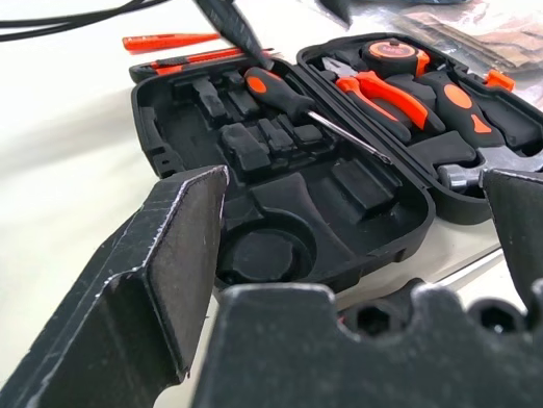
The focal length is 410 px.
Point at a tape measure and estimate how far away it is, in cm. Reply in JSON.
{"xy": [389, 57], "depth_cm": 37.5}
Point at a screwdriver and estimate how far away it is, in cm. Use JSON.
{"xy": [268, 88], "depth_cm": 33.3}
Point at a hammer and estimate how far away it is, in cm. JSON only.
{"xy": [461, 112], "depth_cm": 32.1}
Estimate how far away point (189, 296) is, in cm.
7.1
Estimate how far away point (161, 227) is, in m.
0.065
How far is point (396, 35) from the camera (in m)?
0.431
